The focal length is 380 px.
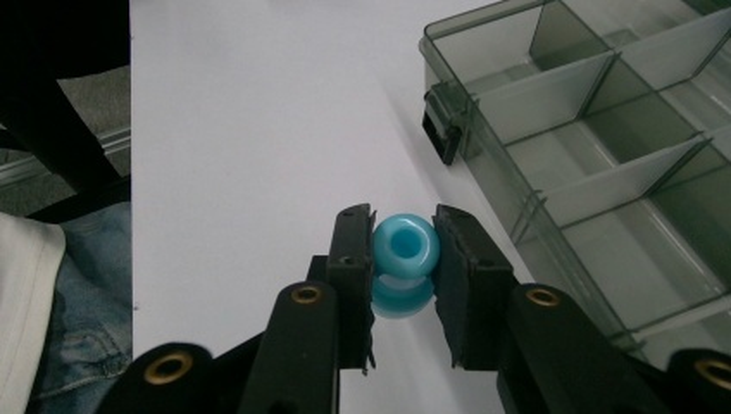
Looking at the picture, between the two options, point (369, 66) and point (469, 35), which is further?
point (369, 66)

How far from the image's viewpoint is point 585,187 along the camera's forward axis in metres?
0.128

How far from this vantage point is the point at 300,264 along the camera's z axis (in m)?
0.169

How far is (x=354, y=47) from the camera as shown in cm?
23.5

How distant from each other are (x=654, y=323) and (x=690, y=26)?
12.2 centimetres

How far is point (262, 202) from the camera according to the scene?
188 millimetres

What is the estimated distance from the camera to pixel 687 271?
146 mm

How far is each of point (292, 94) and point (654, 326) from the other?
0.202 m

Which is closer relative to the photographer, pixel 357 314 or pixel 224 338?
pixel 357 314

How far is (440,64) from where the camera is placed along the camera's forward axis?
16.3cm

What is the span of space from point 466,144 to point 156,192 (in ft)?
0.528

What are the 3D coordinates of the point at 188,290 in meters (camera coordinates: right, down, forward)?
(-0.080, 0.038, 0.170)

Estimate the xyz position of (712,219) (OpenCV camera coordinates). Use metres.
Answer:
(0.126, 0.005, 0.135)

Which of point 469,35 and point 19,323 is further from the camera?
point 19,323

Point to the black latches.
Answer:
(442, 131)

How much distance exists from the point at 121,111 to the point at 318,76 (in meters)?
1.299

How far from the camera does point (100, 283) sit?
292mm

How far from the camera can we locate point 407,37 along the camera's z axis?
23.4 centimetres
